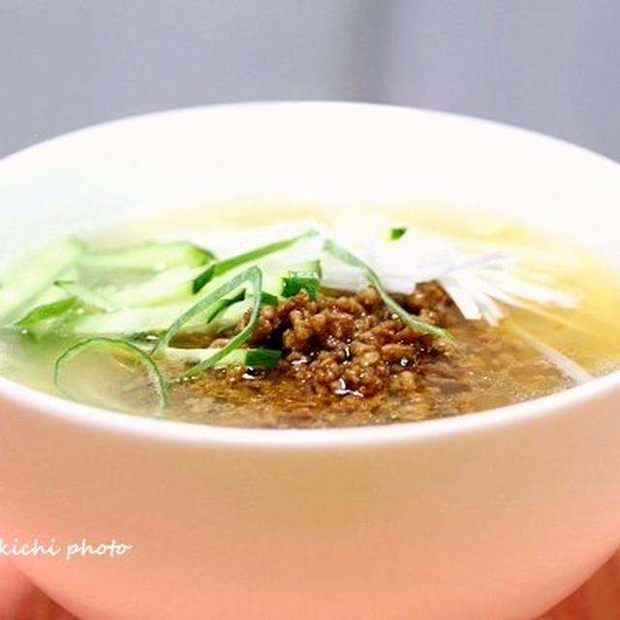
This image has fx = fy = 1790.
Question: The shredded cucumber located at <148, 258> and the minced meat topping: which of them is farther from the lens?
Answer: The shredded cucumber is more distant.

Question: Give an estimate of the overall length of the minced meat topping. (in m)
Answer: Looks like 0.082 m.

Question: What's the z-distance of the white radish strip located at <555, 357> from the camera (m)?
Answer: Close to 0.413 m.

